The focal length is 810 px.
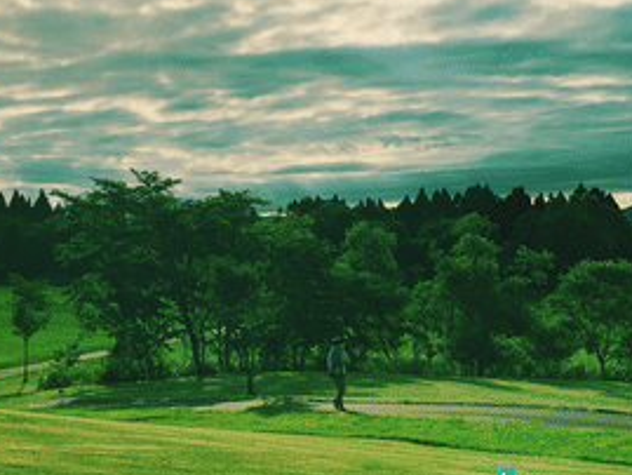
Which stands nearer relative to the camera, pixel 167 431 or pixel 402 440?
pixel 167 431

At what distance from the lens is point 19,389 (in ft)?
184

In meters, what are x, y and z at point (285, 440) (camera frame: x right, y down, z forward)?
(-0.79, 5.14, 20.94)

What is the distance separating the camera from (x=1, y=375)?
65439 millimetres

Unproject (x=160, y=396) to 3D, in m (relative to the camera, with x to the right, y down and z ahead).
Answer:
(-8.71, 8.88, 46.05)

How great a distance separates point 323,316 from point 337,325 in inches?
54.2

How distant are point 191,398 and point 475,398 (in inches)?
591

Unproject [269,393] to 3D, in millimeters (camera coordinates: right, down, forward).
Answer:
(-2572, 8435, 44478)

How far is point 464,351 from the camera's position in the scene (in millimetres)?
61540

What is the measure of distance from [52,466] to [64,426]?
6.07m

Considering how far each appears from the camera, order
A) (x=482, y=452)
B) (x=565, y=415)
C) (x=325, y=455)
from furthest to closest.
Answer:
1. (x=565, y=415)
2. (x=482, y=452)
3. (x=325, y=455)

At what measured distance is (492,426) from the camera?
26998mm

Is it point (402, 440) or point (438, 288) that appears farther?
point (438, 288)

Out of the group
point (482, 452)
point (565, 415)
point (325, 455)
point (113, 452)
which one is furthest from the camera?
point (565, 415)

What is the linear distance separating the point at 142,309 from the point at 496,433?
36.6 metres

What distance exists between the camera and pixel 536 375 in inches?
2343

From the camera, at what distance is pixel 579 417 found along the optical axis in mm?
32509

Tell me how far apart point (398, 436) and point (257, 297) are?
102 feet

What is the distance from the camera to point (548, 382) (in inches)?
2134

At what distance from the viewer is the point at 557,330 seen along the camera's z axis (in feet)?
202

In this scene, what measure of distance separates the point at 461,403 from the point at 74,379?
95.0 feet

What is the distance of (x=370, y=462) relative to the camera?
671 inches

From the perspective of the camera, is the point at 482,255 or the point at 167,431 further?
the point at 482,255
